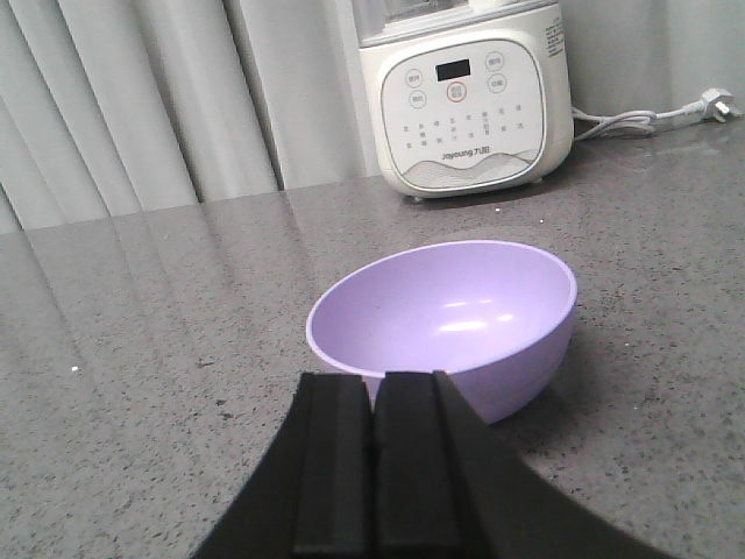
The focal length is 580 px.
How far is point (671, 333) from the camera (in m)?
0.313
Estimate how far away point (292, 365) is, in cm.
37.2
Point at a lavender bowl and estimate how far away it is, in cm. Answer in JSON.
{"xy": [477, 311], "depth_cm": 33.1}
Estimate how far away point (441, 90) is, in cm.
52.8
